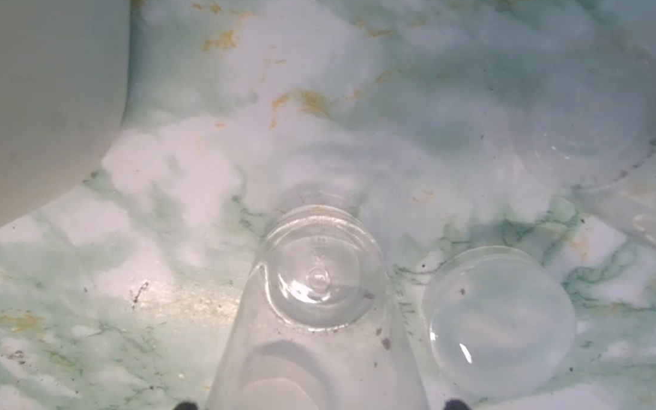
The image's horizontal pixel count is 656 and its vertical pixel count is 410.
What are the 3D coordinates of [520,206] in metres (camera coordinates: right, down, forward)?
(0.073, 0.000, 0.158)

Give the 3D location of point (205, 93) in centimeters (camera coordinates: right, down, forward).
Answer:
(-4.6, -4.0, 14.9)

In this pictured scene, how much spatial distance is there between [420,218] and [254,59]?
8.5 cm

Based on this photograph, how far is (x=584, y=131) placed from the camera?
15.0cm

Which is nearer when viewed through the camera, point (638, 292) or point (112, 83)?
point (112, 83)

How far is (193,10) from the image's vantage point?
141 millimetres

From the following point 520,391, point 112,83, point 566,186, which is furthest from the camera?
point 520,391

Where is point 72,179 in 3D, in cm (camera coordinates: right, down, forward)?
(-9.5, -0.9, 14.4)

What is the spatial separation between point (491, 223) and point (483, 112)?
4.0 cm

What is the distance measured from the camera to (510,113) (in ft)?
0.488

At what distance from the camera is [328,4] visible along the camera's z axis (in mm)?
140

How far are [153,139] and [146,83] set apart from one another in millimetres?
20

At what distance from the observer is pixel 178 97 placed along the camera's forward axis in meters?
0.150

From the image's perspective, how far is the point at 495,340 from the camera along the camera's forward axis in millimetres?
172

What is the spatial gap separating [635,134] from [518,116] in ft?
0.137

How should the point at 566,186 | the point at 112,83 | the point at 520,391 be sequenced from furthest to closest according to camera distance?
the point at 520,391
the point at 566,186
the point at 112,83

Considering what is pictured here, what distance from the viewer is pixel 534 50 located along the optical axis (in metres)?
0.143

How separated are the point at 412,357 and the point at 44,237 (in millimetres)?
165

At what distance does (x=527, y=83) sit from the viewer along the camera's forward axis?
0.479ft

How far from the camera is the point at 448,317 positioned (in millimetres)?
169

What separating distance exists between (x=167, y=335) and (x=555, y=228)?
167 mm

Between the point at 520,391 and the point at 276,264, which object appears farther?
the point at 520,391

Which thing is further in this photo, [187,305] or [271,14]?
[187,305]
